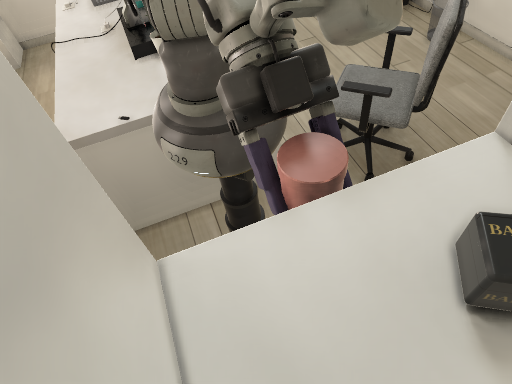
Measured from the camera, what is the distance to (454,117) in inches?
92.55

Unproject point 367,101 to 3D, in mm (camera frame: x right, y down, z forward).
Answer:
(534, -433, 1648)

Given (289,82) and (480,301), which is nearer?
(480,301)

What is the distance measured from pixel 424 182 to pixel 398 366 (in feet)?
0.412

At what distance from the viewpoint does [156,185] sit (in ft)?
6.115

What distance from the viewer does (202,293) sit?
21.0cm

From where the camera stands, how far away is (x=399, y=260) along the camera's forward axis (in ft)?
0.684

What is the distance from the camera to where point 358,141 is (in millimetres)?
2170

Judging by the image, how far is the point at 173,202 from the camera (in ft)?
6.592

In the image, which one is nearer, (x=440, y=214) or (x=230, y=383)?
(x=230, y=383)

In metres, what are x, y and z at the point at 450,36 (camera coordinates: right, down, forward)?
(0.776, -0.620, 1.373)

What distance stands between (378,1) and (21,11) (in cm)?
441.6

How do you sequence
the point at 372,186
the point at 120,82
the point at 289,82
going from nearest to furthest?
the point at 372,186 < the point at 289,82 < the point at 120,82

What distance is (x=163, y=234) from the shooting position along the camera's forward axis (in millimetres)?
2030

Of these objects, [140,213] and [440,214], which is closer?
[440,214]

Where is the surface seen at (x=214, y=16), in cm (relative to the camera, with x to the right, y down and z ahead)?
(-3.5, -14.8, 29.1)

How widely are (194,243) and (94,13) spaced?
168.1 cm

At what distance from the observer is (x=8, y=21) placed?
350.2 centimetres

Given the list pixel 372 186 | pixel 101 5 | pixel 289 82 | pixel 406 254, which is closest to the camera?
pixel 406 254

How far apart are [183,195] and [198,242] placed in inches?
11.22

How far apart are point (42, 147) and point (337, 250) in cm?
16.8

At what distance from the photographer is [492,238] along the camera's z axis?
0.172 meters

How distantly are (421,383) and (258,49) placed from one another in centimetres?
25.0
